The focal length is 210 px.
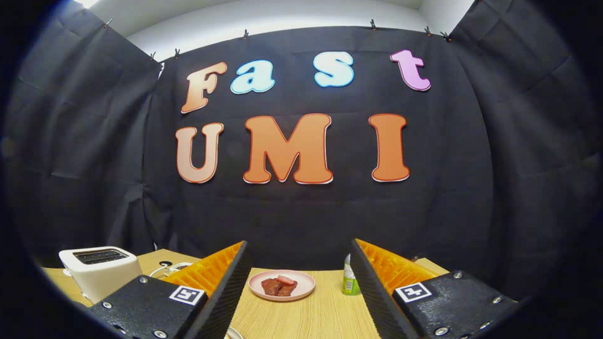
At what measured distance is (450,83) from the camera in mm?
759

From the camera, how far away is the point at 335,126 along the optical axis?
0.823 m

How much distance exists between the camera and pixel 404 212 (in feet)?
2.409

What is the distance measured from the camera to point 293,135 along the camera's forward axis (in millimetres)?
840

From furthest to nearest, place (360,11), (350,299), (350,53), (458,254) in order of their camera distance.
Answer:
(360,11) > (350,53) > (458,254) > (350,299)

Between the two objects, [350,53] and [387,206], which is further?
[350,53]

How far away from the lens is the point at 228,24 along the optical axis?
109.1 centimetres

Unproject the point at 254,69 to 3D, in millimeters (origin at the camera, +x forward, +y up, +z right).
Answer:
(940, 595, -246)

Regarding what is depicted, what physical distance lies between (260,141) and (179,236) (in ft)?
2.538

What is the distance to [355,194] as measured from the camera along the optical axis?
775 millimetres

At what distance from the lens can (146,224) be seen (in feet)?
2.987

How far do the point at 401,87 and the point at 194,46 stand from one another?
142.2 centimetres

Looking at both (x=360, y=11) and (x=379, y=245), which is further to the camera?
(x=360, y=11)

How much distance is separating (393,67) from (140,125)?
149.6 centimetres

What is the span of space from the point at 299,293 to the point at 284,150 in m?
0.610

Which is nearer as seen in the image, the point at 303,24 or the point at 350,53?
the point at 350,53

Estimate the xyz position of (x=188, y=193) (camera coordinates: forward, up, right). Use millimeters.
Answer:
(930, -145, -570)

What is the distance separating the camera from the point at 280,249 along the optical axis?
79.9 centimetres

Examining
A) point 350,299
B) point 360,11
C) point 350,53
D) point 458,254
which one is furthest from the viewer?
point 360,11

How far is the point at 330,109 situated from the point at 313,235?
0.603m

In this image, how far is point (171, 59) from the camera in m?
1.087

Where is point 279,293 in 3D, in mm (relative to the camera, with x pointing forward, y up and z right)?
(470, -393, -59)

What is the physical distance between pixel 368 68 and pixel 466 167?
0.703m
